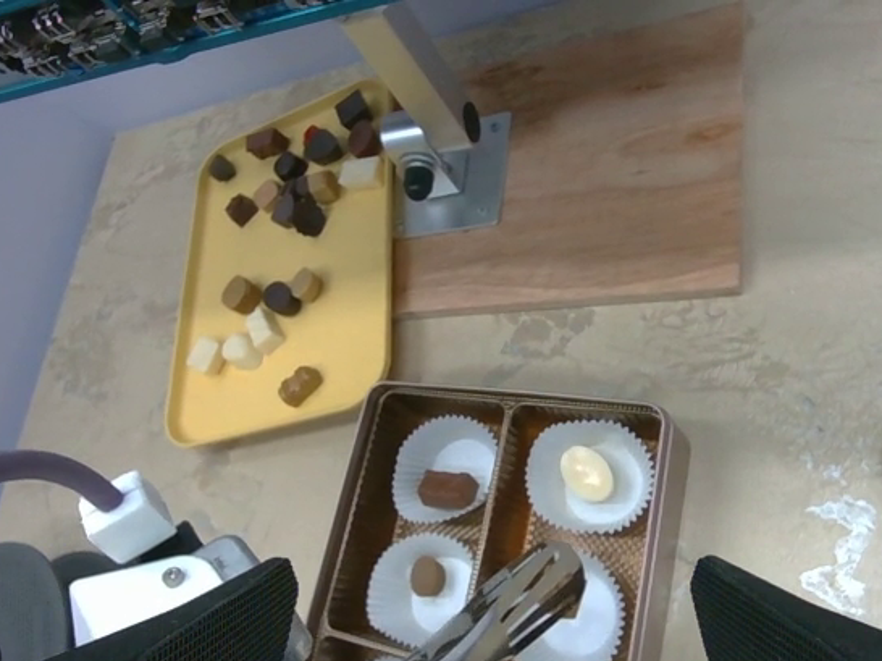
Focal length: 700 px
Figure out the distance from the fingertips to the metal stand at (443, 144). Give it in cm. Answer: 40.1
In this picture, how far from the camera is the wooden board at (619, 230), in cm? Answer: 47.2
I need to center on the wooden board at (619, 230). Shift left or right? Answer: right
